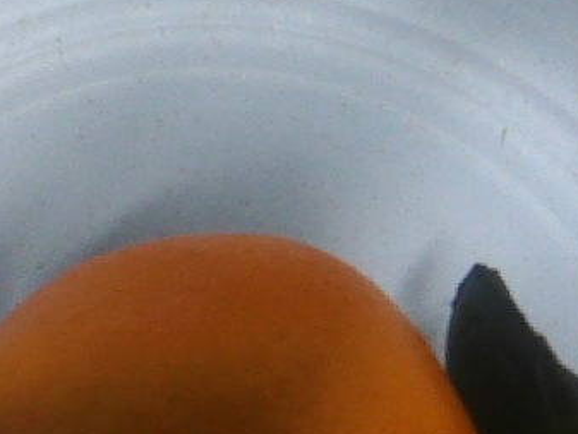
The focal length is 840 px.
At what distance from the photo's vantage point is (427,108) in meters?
0.162

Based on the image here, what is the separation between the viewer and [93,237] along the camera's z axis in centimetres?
15.4

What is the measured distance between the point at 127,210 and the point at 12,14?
0.137 feet

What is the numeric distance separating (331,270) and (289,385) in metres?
0.021

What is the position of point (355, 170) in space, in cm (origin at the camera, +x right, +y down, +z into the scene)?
(1.3, -0.9, 16.3)

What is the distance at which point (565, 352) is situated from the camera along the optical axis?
0.505 feet

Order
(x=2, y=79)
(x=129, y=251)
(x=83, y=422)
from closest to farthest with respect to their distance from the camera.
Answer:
(x=83, y=422)
(x=129, y=251)
(x=2, y=79)

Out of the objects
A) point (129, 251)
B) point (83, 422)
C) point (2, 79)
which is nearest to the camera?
point (83, 422)

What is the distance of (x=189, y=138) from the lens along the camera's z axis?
0.162 m

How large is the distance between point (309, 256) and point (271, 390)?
23 millimetres

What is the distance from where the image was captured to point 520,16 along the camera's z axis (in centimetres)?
15.4

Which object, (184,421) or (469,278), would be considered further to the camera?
(469,278)

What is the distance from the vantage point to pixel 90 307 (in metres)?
0.092

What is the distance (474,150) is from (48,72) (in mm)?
82

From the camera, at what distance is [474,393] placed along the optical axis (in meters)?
0.111

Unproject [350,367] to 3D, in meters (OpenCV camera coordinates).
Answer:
(0.006, 0.016, 0.090)

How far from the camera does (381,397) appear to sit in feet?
0.293

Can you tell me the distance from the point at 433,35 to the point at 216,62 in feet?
0.135

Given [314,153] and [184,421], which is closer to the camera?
[184,421]

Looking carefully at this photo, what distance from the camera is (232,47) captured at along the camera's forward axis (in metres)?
0.162

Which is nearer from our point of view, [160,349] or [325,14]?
[160,349]

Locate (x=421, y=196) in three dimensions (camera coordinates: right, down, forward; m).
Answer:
(0.025, -0.004, 0.161)

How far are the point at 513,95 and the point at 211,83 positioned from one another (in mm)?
57
